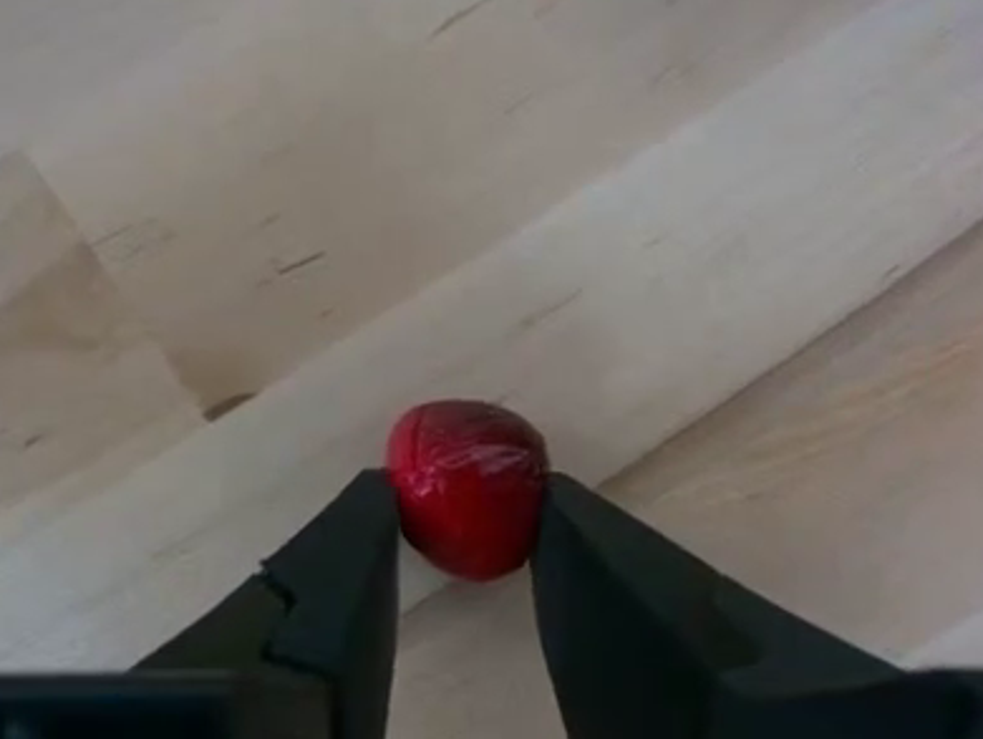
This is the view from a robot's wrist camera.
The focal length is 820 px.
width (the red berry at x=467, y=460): 1.7 cm
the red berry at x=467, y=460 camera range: 10.0 cm
